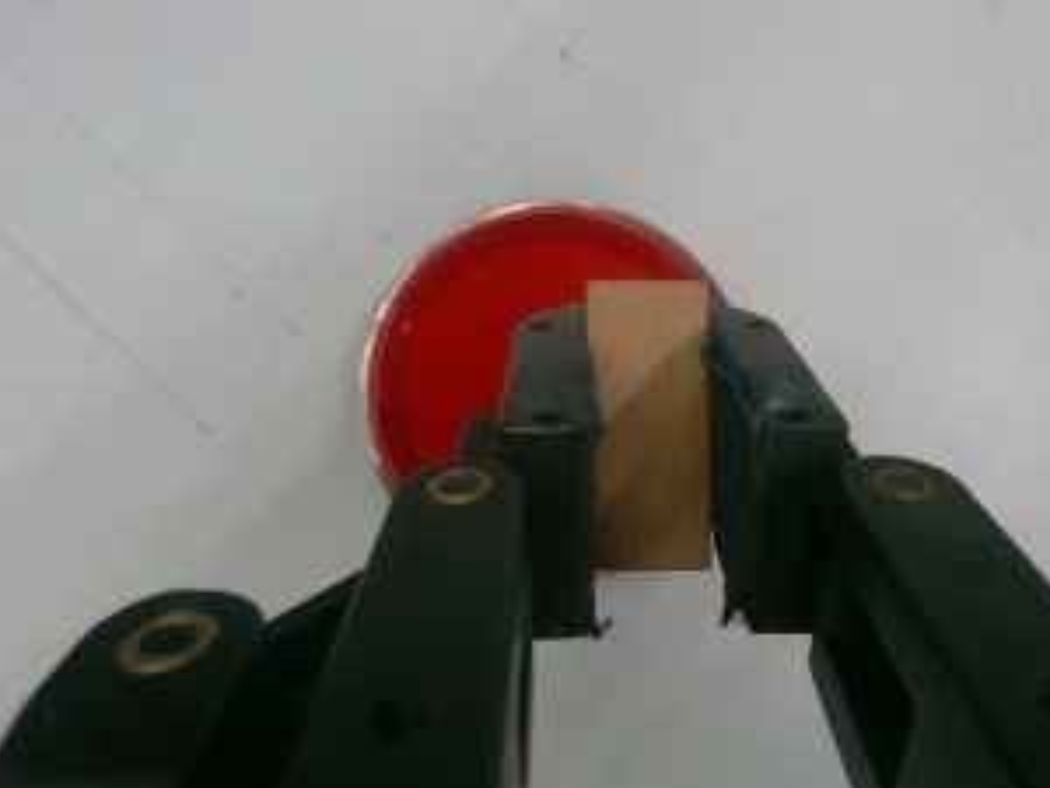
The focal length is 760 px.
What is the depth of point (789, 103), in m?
0.176
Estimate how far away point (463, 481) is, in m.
0.079
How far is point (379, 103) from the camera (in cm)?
17.8
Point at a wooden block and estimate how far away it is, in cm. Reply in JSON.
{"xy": [645, 316], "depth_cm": 10.2}
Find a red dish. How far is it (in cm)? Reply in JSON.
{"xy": [512, 271], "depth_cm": 16.0}
